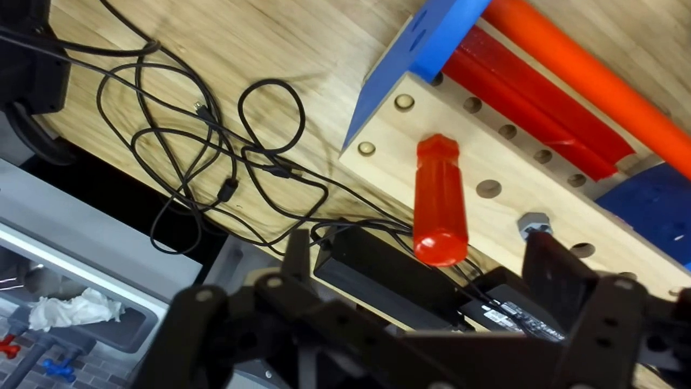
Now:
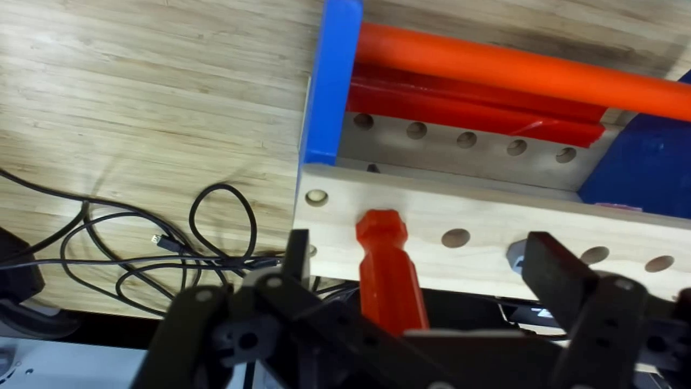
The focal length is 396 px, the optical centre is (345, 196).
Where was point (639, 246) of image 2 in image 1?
[619, 256]
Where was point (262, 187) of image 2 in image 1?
[314, 101]
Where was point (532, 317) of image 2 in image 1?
[477, 315]
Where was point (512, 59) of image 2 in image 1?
[594, 66]
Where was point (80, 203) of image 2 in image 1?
[144, 42]
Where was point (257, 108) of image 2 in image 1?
[350, 25]
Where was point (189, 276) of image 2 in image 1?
[205, 157]
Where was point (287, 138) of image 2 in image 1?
[360, 64]
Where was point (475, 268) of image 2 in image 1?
[488, 224]
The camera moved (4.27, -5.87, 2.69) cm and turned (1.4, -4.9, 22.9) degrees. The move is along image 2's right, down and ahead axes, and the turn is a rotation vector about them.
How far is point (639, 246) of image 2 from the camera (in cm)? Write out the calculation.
Same point in image 1: (619, 256)
Lens distortion: small
Corrected for the turn = (619, 256) rotated by (-1.4, 4.9, -22.9) degrees = (676, 144)
Disparity in y = 144 − 246 = -102 px
Pixels from centre = 144 − 196 = -52 px
Depth = (focal length × move down − pixels from centre × move ahead) / disparity = (396 × (-5.87) − (-52) × 2.69) / (-102) = (-2324.52 − (-139.88)) / (-102) = -2184.64 / (-102) = 21.4 cm
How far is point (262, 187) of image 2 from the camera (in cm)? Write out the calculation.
Same point in image 1: (314, 101)
Lens distortion: small
Corrected for the turn = (314, 101) rotated by (-1.4, 4.9, -22.9) degrees = (315, 124)
Disparity in y = 124 − 187 = -63 px
Pixels from centre = 124 − 196 = -72 px
Depth = (focal length × move down − pixels from centre × move ahead) / disparity = (396 × (-5.87) − (-72) × 2.69) / (-63) = (-2324.52 − (-193.68)) / (-63) = -2130.84 / (-63) = 33.8 cm
